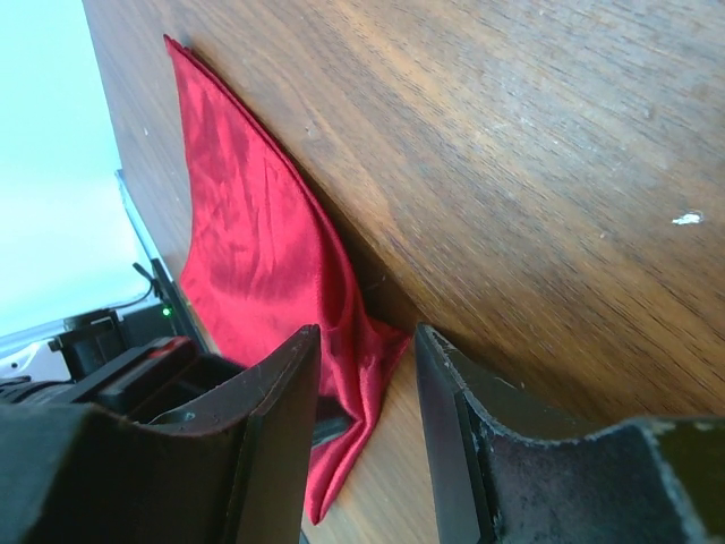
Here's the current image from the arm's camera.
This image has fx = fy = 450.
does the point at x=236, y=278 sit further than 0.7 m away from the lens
Nope.
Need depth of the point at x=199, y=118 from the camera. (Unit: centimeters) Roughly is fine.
26 cm.
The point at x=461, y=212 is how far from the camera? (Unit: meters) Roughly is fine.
0.12 m.
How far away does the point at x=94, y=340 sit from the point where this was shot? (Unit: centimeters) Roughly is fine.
52 cm.
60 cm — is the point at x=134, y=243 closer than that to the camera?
Nope.
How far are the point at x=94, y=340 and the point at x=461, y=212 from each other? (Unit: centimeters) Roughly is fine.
54 cm.
